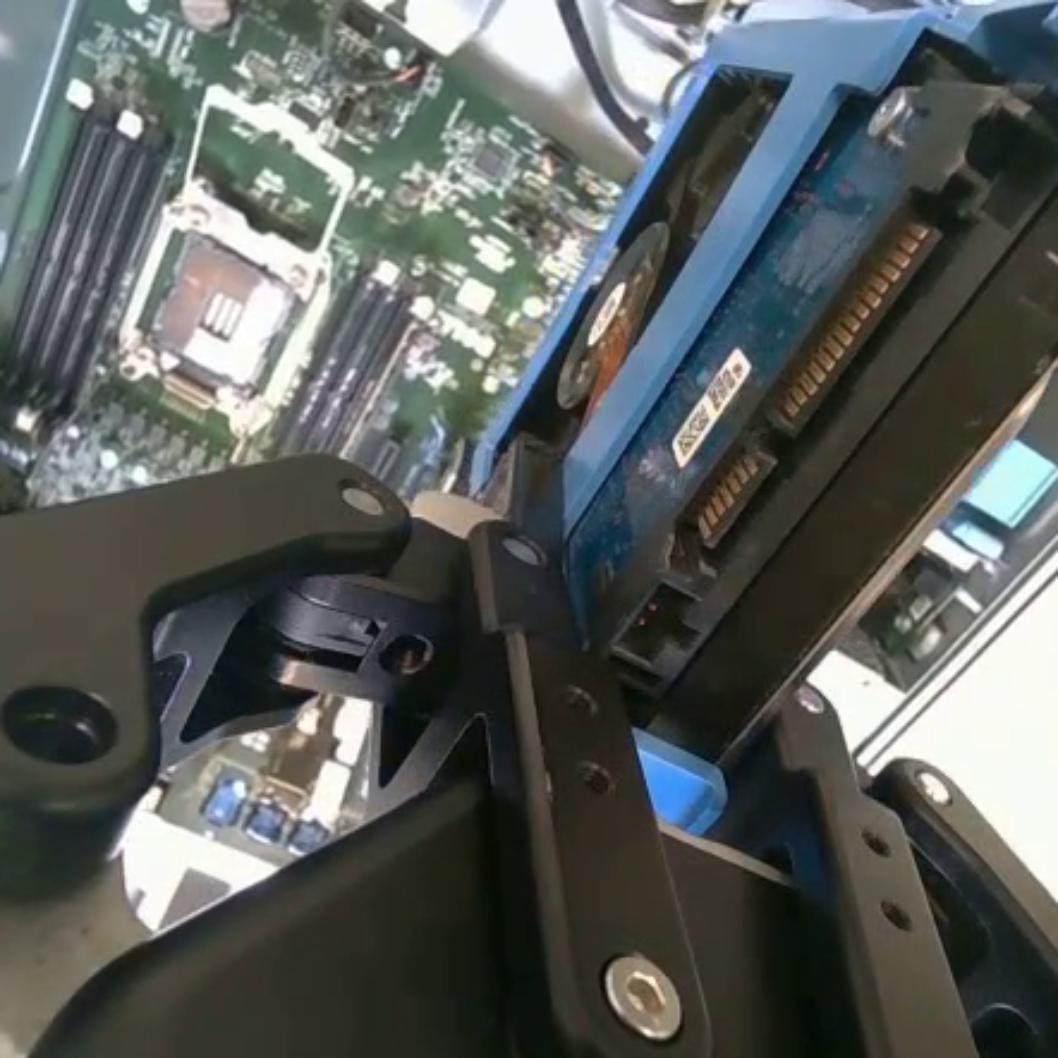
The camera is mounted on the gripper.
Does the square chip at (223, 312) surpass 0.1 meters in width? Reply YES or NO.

NO

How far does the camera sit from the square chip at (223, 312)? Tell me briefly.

Depth: 0.437 meters.

